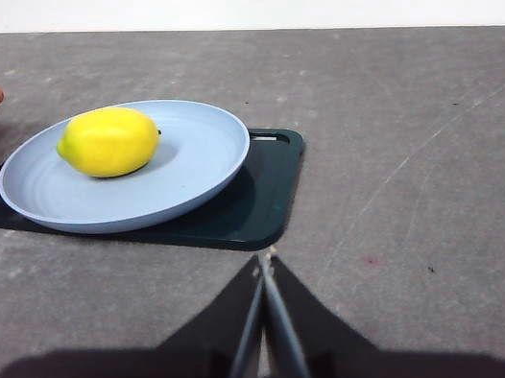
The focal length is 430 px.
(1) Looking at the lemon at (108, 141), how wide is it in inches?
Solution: around 3.0 inches
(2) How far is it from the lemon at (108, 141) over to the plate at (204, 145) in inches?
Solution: around 3.5 inches
